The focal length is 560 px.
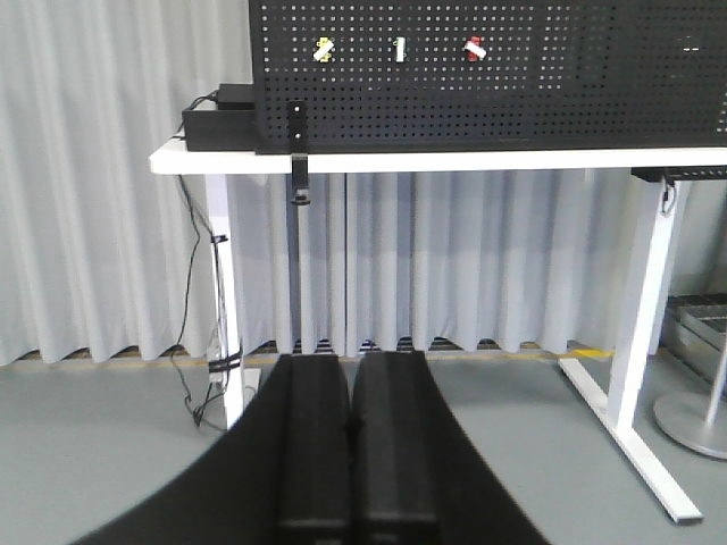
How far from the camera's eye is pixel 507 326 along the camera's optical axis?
6.237 ft

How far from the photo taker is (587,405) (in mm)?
1692

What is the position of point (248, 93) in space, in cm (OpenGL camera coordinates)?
(-18.2, 27.6, -100.3)

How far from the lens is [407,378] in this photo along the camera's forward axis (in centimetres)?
10.5

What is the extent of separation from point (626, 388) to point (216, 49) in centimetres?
145.7

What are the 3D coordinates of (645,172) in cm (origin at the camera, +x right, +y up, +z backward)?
(60.9, 15.6, -116.1)

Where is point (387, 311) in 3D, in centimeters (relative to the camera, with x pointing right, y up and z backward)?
(12.5, -21.3, -185.5)

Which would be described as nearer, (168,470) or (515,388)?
(168,470)

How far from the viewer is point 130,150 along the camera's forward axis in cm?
166.3

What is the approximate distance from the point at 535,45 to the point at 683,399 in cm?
126.4

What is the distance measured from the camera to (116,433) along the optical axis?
1564mm

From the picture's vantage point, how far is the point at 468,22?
93.7 centimetres

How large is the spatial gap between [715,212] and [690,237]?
11.7 cm

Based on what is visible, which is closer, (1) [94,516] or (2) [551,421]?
(1) [94,516]

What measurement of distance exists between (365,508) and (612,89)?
1.074 m

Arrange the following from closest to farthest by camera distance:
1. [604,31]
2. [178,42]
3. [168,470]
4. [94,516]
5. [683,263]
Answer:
[604,31], [94,516], [168,470], [178,42], [683,263]

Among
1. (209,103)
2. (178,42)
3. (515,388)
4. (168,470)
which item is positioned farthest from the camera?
(515,388)

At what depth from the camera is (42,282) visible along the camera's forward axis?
5.864ft

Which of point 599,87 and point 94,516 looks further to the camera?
point 94,516

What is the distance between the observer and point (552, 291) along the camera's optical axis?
6.133 ft

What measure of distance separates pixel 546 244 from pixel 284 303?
2.884ft

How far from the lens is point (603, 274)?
1867 mm

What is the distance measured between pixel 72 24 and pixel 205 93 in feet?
1.293
